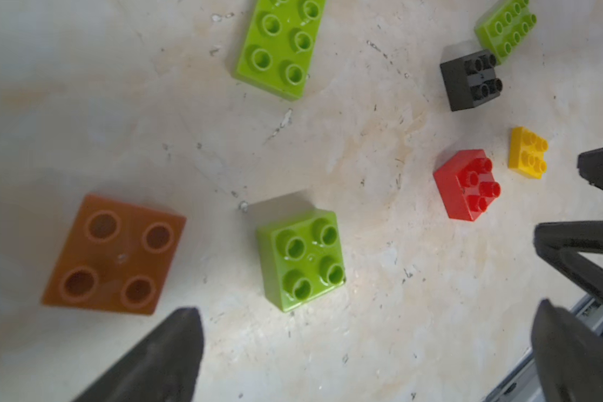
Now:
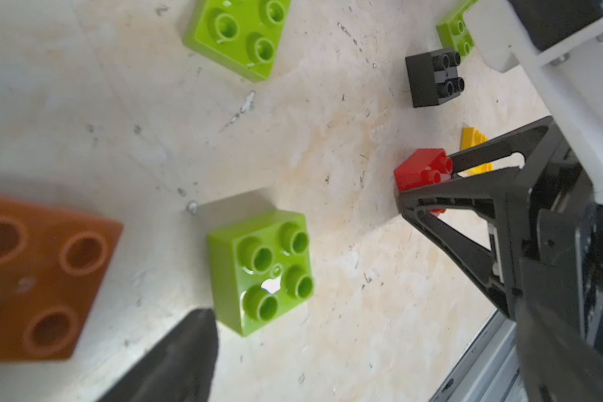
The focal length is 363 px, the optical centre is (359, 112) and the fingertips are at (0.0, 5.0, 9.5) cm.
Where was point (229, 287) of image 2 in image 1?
[272, 271]
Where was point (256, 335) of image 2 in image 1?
[300, 315]
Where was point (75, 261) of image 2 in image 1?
[152, 243]
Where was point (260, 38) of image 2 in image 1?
[290, 64]
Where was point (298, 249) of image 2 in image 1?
[328, 242]
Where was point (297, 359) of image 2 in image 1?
[340, 341]
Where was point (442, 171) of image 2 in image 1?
[480, 171]
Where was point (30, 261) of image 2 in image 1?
[124, 242]
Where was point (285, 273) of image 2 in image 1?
[318, 262]
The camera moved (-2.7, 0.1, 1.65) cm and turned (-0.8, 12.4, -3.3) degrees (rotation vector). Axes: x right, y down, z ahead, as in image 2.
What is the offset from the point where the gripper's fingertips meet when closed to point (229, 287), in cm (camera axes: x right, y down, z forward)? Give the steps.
Match in image 1: (272, 271)
Lens distortion: small
With the camera's turn undone = (272, 271) rotated by (0.8, -12.4, 3.3) degrees = (174, 270)
Disparity in x = 174 - 229 = -55 px
Pixels from centre = 174 - 359 = -185 px
Depth = (focal length * move right - pixels from centre * move ahead) / disparity = (363 * (-2.7) - (-185) * 1.65) / (-55) = (-980.1 - (-305.25)) / (-55) = -674.85 / (-55) = 12.3 cm
Right of the camera ≈ -4.4 cm
Down from the camera ≈ 5.5 cm
From the fingertips = (right, down, depth) - fingertips = (-4.4, 5.5, 12.3) - (0.0, 5.0, 9.5) = (-4.4, 0.5, 2.8) cm
Is that point where the fingertips would close? no
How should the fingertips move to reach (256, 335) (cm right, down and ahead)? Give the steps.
Match in image 1: (300, 315)
Lens distortion: small
With the camera's turn undone = (300, 315) rotated by (0.8, -12.4, 3.3) degrees = (203, 315)
Disparity in x = 203 - 256 = -53 px
Pixels from centre = 203 - 359 = -156 px
Depth = (focal length * move right - pixels from centre * move ahead) / disparity = (363 * (-2.7) - (-156) * 1.65) / (-53) = (-980.1 - (-257.4)) / (-53) = -722.7 / (-53) = 13.6 cm
Right of the camera ≈ -3.9 cm
Down from the camera ≈ 7.8 cm
From the fingertips = (right, down, depth) - fingertips = (-3.9, 7.8, 13.6) - (0.0, 5.0, 9.5) = (-3.9, 2.8, 4.1) cm
Is that point where the fingertips would close? no
